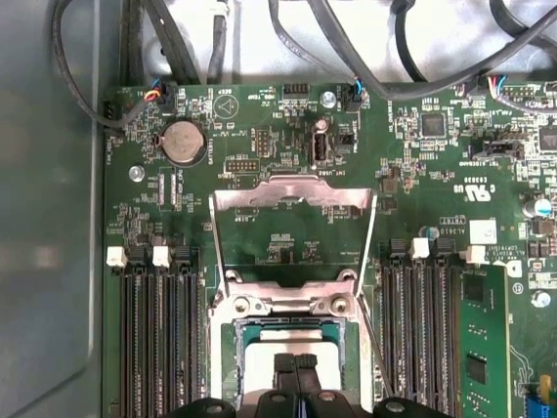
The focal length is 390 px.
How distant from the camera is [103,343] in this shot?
18.2 cm

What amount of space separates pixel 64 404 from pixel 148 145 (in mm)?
120

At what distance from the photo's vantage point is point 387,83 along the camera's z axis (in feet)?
0.636

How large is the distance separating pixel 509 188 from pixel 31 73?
21.3 centimetres

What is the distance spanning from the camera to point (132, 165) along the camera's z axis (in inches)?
7.50

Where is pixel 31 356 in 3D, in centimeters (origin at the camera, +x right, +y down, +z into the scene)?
(-8.8, 5.3, 13.5)

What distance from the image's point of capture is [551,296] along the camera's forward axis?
186mm

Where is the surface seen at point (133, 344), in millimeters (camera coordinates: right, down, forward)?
(-69, 64, 181)

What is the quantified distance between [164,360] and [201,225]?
6.7 centimetres

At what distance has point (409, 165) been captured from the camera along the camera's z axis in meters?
0.191

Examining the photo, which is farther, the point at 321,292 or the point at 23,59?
the point at 321,292

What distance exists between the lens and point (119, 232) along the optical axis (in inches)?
7.38

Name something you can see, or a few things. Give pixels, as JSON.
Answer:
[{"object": "cpu cover", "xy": [290, 189]}]

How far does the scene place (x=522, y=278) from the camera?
0.187m

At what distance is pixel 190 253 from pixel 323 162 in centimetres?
7.7

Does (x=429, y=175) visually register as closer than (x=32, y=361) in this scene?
No

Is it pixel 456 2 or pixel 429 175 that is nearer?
pixel 429 175

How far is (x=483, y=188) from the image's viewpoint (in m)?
0.190
